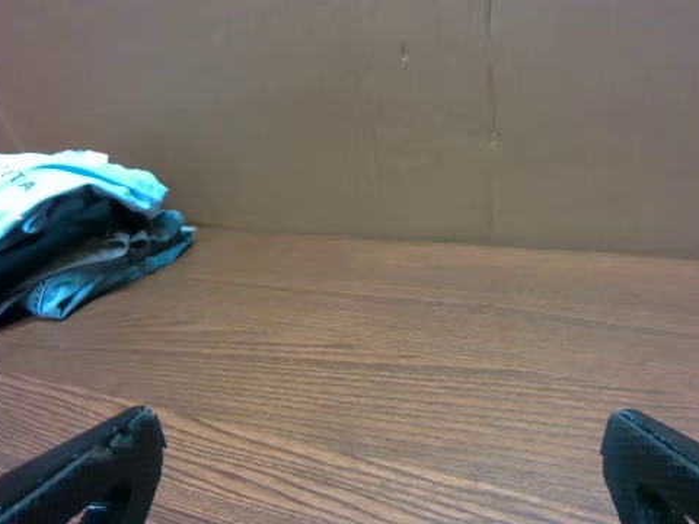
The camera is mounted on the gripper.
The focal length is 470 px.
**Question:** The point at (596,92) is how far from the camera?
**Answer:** Roughly 50.1 cm.

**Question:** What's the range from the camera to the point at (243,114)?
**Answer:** 67.6 cm or so.

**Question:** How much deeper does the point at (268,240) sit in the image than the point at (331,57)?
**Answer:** The point at (268,240) sits 13.3 cm further back.

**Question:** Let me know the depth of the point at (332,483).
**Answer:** Close to 30.9 cm.

